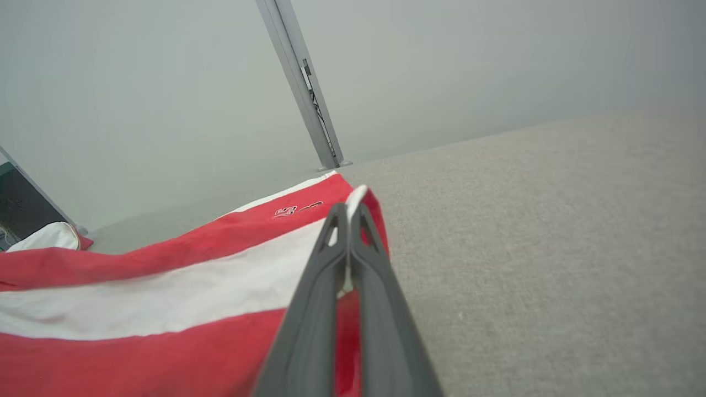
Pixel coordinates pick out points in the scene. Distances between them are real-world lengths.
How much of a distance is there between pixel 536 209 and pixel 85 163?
1137 mm

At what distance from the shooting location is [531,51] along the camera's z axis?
52.2 cm

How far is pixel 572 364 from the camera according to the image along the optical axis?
131 mm

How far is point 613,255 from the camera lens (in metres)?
0.168

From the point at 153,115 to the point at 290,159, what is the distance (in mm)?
374

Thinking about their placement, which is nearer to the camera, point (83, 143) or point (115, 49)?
point (115, 49)

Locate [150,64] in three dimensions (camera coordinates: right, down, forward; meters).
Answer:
(-0.476, -0.309, 0.623)

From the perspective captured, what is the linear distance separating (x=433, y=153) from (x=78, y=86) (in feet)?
2.968

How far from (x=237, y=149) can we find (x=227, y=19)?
29.9 centimetres

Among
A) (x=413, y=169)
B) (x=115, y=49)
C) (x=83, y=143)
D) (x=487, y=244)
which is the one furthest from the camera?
(x=83, y=143)

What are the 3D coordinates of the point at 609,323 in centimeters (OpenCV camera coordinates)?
(14.1, 7.0, 13.9)

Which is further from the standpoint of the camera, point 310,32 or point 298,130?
point 298,130

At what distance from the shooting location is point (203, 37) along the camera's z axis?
580 mm

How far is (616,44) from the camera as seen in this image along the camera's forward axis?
1.608ft

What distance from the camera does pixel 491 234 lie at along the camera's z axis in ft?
0.692

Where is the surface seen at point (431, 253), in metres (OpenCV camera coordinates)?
(0.063, 0.046, 0.211)

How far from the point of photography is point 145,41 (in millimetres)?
595

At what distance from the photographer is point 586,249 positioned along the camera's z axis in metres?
0.178

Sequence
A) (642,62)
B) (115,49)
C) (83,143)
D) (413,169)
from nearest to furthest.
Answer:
(413,169)
(642,62)
(115,49)
(83,143)

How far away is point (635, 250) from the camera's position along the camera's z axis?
167 mm

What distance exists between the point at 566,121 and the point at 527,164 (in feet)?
0.407

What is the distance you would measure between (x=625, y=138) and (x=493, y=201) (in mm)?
173
